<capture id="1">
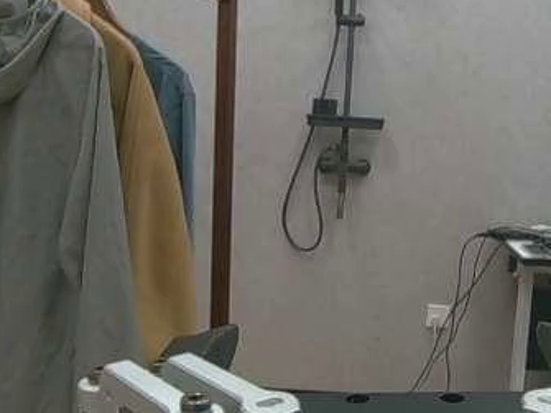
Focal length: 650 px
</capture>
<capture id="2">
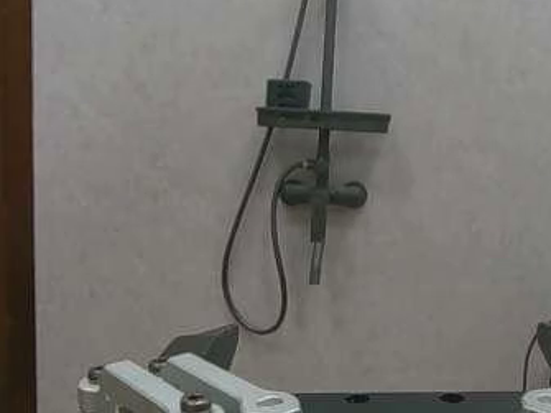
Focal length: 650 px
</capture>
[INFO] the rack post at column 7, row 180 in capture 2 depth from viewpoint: 2.3 feet.
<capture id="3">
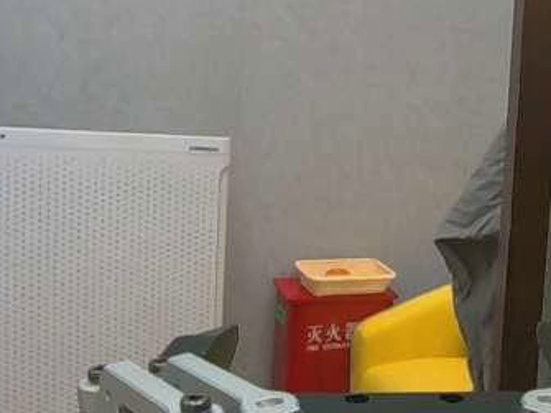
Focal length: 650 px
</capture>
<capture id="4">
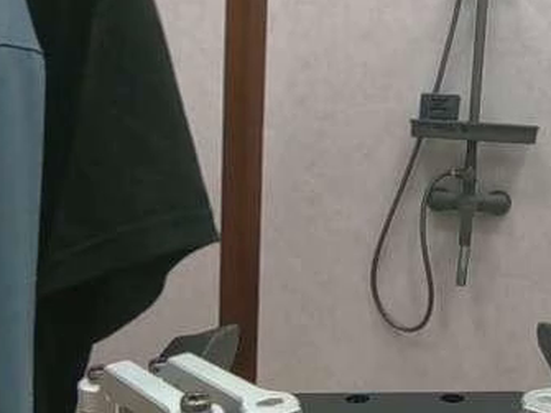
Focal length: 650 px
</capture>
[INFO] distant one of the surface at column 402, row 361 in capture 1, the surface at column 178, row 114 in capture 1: The surface at column 402, row 361 in capture 1.
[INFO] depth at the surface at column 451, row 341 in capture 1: 7.9 feet.
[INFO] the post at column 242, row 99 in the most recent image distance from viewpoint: 2.6 feet.
